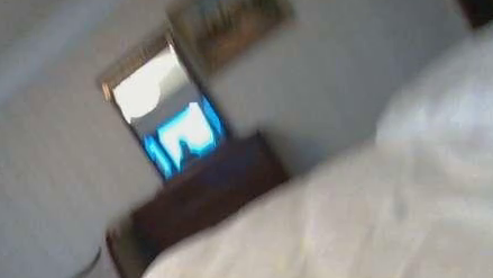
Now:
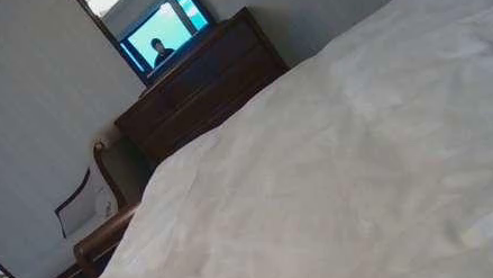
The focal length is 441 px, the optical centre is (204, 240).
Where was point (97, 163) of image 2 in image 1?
[108, 249]
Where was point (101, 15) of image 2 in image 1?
[132, 121]
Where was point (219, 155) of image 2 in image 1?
[204, 261]
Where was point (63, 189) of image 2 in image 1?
[74, 267]
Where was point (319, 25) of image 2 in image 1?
[325, 148]
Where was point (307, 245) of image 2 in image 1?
out of view
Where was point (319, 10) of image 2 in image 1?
[326, 136]
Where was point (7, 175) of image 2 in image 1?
[24, 247]
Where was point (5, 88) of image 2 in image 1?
[37, 171]
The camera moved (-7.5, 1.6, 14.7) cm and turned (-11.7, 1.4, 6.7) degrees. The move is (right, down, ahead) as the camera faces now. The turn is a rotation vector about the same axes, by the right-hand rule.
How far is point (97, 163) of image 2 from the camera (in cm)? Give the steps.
Match in image 1: (108, 249)
Lens distortion: small
Without the rotation = (108, 249) rotated by (11.7, -1.4, -6.7) degrees = (92, 170)
Disparity in y = 170 − 163 = 7 px, too small to triangulate
Estimated depth ≈ 294.0 cm
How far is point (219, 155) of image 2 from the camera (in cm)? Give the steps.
Match in image 1: (204, 261)
Lens distortion: small
Without the rotation = (204, 261) rotated by (11.7, -1.4, -6.7) degrees = (190, 171)
Disparity in x = 190 − 219 = -29 px
Pixels from centre = 190 − 204 = -14 px
Depth = (focal length × move right − pixels from centre × move ahead) ÷ disparity = (441 × (-7.5) − (-14) × 14.7) ÷ (-29) = (-3307.5 − (-205.8)) ÷ (-29) = -3101.7 ÷ (-29) = 107.0 cm
